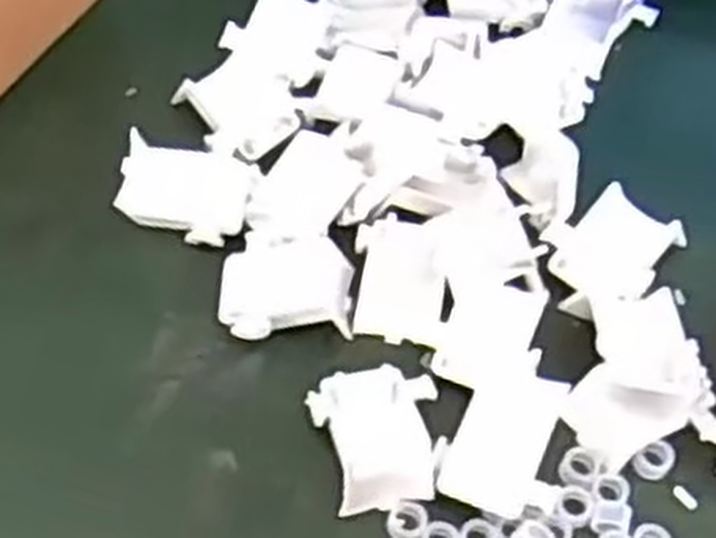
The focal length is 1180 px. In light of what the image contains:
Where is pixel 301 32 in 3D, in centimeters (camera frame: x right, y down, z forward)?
(-1.6, -6.8, 33.9)

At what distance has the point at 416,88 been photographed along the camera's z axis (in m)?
0.332

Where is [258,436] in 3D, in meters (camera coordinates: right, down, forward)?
(-0.024, 0.040, 0.283)

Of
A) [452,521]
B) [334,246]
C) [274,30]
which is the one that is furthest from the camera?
[274,30]

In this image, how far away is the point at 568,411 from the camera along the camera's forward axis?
0.930 ft

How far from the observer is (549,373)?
0.287 m

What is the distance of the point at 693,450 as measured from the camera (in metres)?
0.286

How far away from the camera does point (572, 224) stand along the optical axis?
0.310 metres

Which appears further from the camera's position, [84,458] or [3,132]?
[3,132]

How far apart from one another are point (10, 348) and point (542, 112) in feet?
0.515

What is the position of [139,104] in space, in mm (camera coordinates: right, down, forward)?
(-63, -47, 336)

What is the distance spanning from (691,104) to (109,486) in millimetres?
192

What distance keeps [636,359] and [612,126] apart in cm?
7.7

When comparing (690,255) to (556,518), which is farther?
(690,255)

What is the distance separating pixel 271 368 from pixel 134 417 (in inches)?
1.40

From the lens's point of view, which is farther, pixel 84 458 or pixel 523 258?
pixel 523 258

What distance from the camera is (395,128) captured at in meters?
0.324

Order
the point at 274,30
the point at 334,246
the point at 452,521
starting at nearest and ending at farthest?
the point at 452,521, the point at 334,246, the point at 274,30

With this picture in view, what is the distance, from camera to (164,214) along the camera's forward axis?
1.024ft

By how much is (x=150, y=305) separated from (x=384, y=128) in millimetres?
81

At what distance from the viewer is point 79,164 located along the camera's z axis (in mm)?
327

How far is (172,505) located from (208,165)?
94 millimetres

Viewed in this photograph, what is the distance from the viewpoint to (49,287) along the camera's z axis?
1.003 ft
